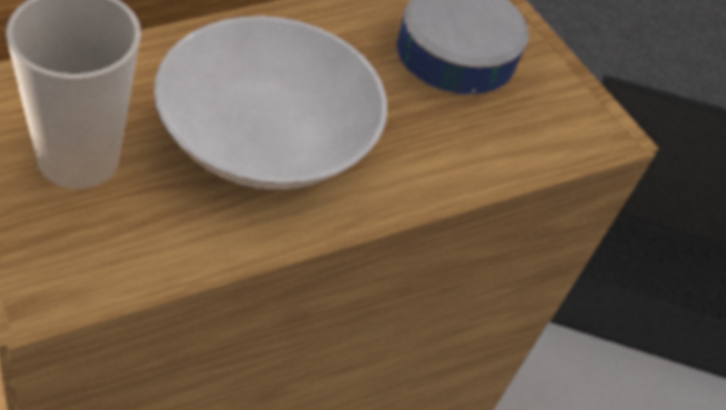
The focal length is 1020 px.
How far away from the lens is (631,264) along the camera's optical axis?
1.425m

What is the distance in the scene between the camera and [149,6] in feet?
2.695

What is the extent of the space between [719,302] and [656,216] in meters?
0.137

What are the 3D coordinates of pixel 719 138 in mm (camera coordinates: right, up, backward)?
(438, 82, -1392)

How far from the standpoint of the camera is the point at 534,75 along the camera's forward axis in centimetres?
76.1

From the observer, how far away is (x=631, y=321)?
136.4cm

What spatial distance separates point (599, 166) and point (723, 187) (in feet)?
2.548

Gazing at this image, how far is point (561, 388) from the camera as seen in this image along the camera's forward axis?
129.2cm

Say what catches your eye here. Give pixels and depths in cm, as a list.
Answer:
- laptop (704, 237): 147.1 cm
- cup (75, 103): 55.0 cm
- bowl (269, 102): 69.0 cm

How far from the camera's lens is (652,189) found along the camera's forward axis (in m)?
1.446

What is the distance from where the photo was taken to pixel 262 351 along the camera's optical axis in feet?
2.232

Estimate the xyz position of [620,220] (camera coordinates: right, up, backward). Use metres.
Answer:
(0.342, -0.022, -1.474)

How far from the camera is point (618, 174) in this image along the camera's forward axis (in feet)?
2.385
